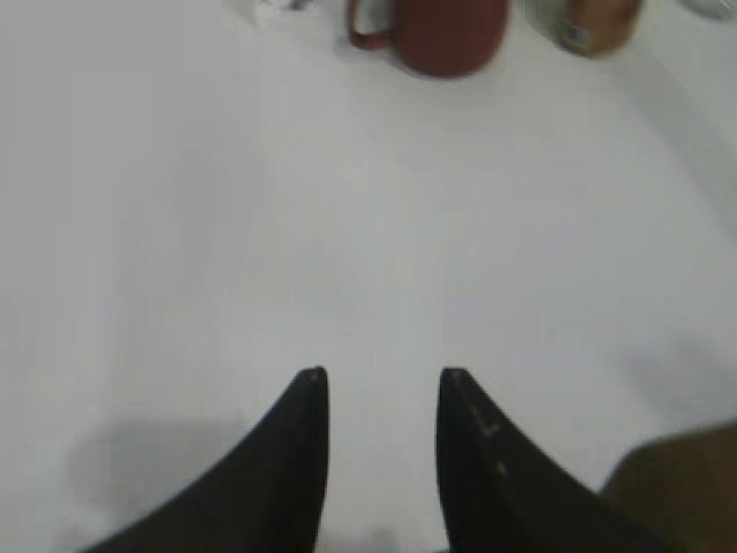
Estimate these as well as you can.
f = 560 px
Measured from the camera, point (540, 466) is 8 cm away.
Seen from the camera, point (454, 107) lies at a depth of 40 cm.
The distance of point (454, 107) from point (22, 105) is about 31 cm.
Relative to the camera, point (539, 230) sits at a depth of 34 cm.
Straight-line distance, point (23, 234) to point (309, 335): 19 cm.
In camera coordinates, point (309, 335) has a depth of 30 cm.
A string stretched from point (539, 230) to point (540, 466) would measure 28 cm.
